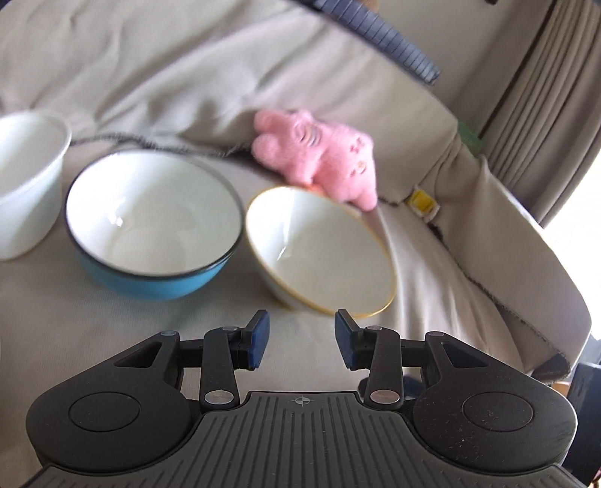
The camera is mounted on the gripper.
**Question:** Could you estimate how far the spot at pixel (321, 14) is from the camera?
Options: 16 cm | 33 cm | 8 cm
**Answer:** 33 cm

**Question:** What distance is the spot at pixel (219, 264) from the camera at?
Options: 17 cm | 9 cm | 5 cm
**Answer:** 17 cm

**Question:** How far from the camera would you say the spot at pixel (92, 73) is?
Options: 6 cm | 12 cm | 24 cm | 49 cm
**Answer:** 24 cm

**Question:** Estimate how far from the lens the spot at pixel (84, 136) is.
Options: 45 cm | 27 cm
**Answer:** 27 cm

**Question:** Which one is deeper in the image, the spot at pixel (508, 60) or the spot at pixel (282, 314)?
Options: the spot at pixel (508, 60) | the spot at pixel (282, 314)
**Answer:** the spot at pixel (508, 60)

